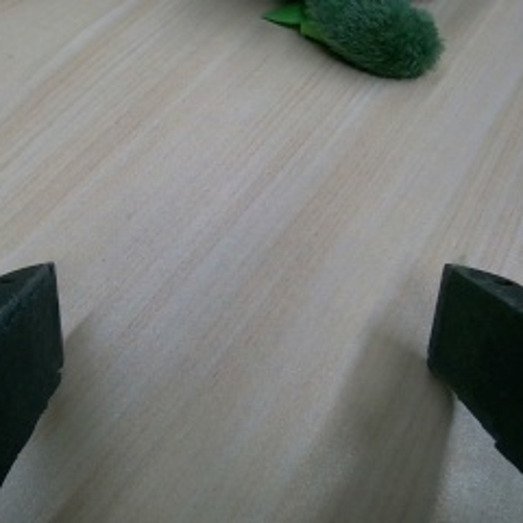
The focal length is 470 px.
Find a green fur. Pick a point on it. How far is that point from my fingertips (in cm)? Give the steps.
Where the fingertips would meet: at (245, 293), depth ~ 11.4 cm
Green fur: at (380, 33), depth ~ 13.3 cm
Forward = object depth - fingertip depth = 13.3 - 11.4 = 1.9 cm
Right of the fingertips ~ 4.0 cm
Down from the fingertips ~ -7.2 cm
Straight-line distance = sqrt(forward**2 + right**2 + down**2) = sqrt(1.9**2 + 4.0**2 + (-7.2)**2) = 8.5 cm
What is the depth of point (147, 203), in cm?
12.3
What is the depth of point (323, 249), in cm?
11.7
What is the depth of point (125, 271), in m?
0.114
